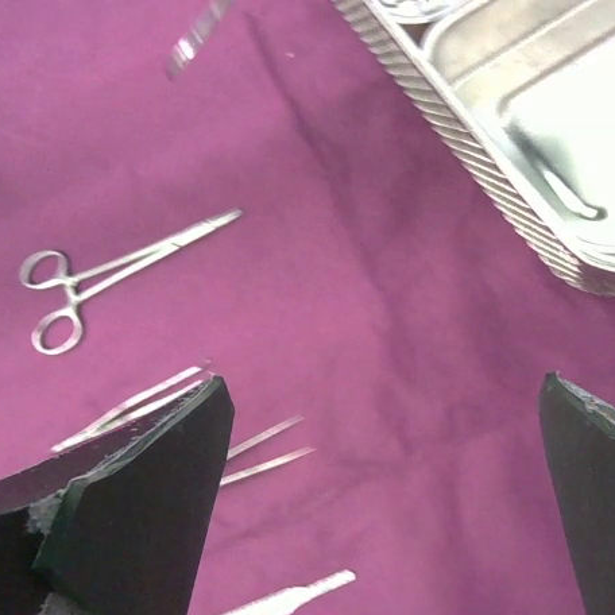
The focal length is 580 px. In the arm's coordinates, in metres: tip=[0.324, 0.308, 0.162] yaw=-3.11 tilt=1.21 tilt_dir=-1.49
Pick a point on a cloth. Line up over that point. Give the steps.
Cloth: at (382, 320)
Where the gripper would land: (424, 451)
Gap right in the image ~ -0.022 m
Gap up in the image ~ 0.069 m
Image right, in the arm's axes = (cos(yaw), sin(yaw)) = (cos(-3.11), sin(-3.11)) = (-1.000, -0.032)
Image up, in the arm's axes = (-sin(yaw), cos(yaw)) = (0.032, -1.000)
Move = gap right * image right + gap up * image up = -0.022 * (-1.000, -0.032) + 0.069 * (0.032, -1.000) = (0.024, -0.068) m
Target = tip + move = (0.324, 0.308) + (0.024, -0.068) = (0.348, 0.240) m
Length of the move = sqrt(0.024**2 + (-0.068)**2) = 0.072 m
Lined up before moving (within 0.02 m)? 0.072 >= 0.02, so no
